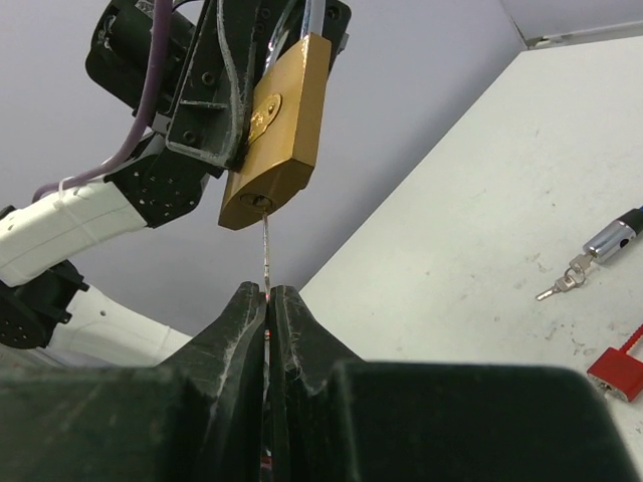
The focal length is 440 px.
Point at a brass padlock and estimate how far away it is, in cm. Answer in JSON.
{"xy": [274, 173], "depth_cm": 13.8}
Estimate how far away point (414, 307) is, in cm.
59.1
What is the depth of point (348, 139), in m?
0.812
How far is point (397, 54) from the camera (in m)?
0.791
